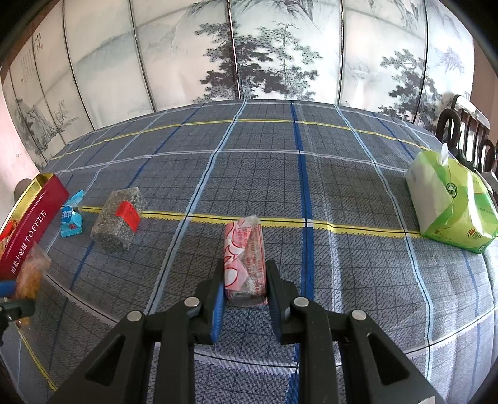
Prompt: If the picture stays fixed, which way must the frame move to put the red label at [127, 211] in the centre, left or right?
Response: left

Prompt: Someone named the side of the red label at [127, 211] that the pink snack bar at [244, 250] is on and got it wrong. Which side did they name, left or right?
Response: left

